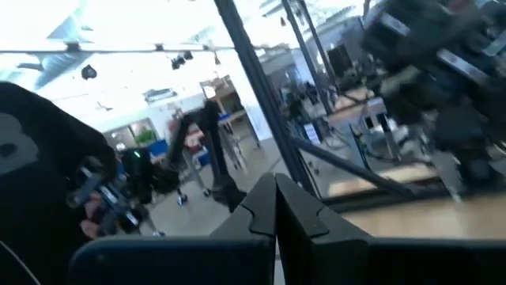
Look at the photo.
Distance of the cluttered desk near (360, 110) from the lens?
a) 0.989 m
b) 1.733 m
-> b
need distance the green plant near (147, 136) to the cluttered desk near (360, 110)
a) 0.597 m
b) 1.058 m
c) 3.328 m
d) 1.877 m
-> c
